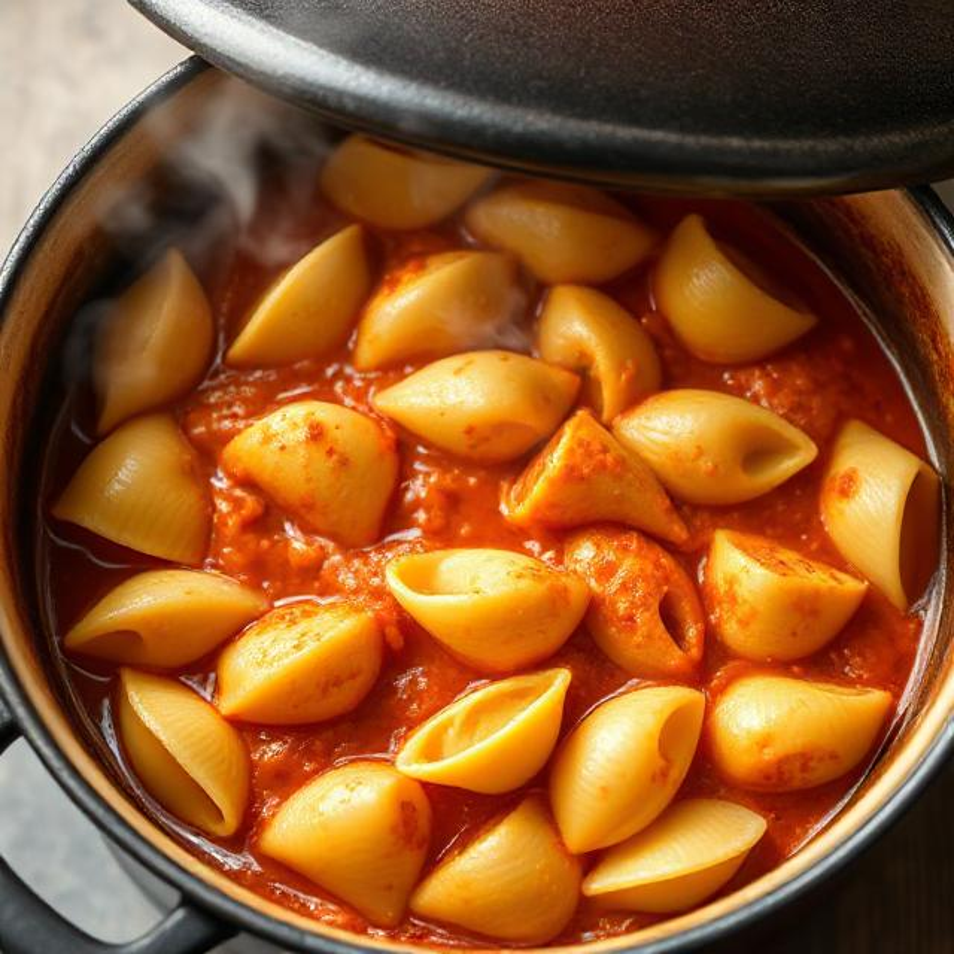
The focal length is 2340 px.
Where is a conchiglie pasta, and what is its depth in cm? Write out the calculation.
Position in the image: (482, 403)
Edges: (376, 407), (573, 400)
Span in the image = sqrt((573 - 376)^2 + (407 - 400)^2) = 197 px
Real span ≈ 4.6 cm
Depth = focal length * real span / span in the image = 2340 * 4.6 / 197 = 54.6 cm
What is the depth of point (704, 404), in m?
0.549
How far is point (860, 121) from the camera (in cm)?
47.1
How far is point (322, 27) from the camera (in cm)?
46.8
